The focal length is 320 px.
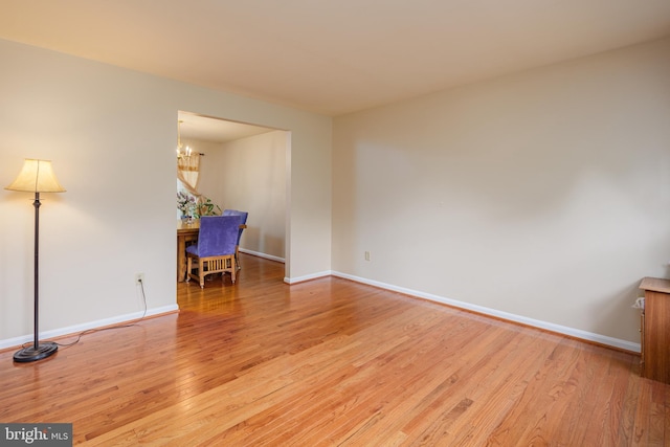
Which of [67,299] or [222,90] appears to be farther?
[222,90]

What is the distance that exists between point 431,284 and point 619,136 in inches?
88.7

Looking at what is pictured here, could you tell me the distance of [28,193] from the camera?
269cm

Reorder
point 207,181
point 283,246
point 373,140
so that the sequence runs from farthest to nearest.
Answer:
point 207,181 > point 283,246 > point 373,140

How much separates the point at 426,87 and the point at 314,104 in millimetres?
1475

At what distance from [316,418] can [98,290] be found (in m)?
2.48

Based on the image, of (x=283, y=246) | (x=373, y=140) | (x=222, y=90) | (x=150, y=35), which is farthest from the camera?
(x=283, y=246)

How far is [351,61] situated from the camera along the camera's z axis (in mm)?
2910

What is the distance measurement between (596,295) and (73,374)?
4122 mm

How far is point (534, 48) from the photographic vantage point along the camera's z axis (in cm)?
264

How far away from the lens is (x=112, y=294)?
3096mm

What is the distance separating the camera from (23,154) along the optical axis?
8.69 ft

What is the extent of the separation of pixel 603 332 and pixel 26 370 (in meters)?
4.50

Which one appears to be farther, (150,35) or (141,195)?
(141,195)

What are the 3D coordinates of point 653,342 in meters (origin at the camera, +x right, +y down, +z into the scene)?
(2.23, 0.83, 2.25)

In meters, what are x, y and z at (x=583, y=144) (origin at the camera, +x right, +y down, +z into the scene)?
(2.16, -0.68, 2.79)

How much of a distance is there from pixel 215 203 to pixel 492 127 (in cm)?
610

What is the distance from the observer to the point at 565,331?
2930mm

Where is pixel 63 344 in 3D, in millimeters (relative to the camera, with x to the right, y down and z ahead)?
(-2251, 1006, 2664)

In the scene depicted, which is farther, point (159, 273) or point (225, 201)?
point (225, 201)

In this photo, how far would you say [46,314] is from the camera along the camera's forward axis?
2.76m

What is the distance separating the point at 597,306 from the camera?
2771mm

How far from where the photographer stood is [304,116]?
468 centimetres
